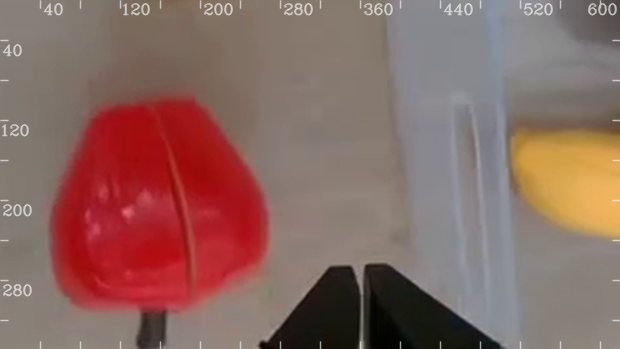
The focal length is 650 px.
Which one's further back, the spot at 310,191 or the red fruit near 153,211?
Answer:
Looks like the spot at 310,191.
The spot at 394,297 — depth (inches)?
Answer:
The depth is 3.5 inches.
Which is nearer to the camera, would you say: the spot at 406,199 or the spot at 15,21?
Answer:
the spot at 15,21
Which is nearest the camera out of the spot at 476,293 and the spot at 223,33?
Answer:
I'd say the spot at 223,33.
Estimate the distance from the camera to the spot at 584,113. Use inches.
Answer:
Looks like 9.0 inches.
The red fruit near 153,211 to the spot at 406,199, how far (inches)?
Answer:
Around 3.8 inches, point to point.
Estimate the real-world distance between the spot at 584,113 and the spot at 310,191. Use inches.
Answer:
It comes to 4.0 inches.
